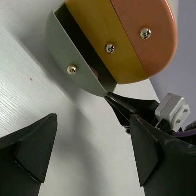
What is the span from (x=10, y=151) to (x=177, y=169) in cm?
7.1

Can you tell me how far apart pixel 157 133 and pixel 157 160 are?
0.020m

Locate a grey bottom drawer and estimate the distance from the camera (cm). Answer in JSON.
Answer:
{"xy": [73, 62], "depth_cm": 33.4}

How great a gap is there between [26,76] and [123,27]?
210 mm

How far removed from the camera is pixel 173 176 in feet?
0.213

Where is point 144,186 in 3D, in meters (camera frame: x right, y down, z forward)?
(0.030, 0.057, 0.102)

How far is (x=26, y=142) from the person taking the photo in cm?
8.8

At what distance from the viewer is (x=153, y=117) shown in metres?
0.267

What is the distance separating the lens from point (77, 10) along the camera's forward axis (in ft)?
0.941

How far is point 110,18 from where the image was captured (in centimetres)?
27.9

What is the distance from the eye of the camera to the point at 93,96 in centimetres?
47.5

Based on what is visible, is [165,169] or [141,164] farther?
[141,164]

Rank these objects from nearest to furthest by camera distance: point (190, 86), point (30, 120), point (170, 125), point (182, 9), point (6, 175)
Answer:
1. point (6, 175)
2. point (170, 125)
3. point (30, 120)
4. point (182, 9)
5. point (190, 86)

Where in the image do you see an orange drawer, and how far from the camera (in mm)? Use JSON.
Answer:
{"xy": [146, 41], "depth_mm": 291}

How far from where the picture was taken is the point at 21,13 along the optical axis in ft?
1.073

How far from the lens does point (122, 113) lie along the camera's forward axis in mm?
317

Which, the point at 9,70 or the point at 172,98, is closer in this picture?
the point at 172,98

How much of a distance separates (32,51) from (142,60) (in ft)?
0.755

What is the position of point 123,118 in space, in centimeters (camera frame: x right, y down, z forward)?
(5.6, 4.3, 34.3)
